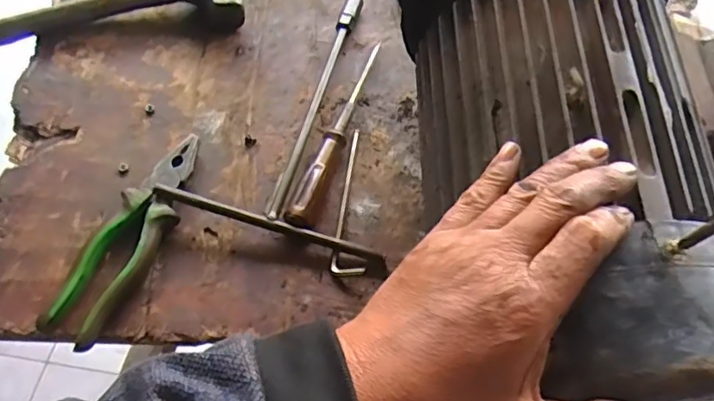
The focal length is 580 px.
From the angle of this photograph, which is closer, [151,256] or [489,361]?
[489,361]

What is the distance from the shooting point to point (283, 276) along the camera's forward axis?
1.565ft

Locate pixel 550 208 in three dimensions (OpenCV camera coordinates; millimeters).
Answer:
(91, 4, 276)

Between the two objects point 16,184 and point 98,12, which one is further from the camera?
point 98,12

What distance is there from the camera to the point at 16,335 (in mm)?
439

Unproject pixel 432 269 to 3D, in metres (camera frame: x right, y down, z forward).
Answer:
(0.036, 0.033, 0.281)

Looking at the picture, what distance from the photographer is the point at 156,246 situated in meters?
0.472

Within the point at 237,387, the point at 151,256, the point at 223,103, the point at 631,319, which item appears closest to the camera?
the point at 237,387

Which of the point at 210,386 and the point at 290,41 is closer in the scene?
the point at 210,386

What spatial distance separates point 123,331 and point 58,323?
0.047 m

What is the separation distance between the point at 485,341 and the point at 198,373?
0.127 meters

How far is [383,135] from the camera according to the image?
0.560 m

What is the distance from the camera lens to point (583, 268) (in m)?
0.257

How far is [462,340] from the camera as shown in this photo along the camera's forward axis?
0.254m

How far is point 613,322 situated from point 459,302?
0.078 meters

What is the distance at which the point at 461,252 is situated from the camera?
278 mm

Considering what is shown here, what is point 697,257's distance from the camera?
292mm

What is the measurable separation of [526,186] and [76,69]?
0.464 meters

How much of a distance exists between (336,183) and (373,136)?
6.5 centimetres

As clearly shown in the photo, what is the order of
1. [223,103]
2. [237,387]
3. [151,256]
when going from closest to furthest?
[237,387] → [151,256] → [223,103]

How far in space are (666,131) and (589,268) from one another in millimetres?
127

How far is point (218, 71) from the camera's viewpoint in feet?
1.917

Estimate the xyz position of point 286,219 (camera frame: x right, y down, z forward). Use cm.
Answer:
(-5.9, 1.6, 49.0)
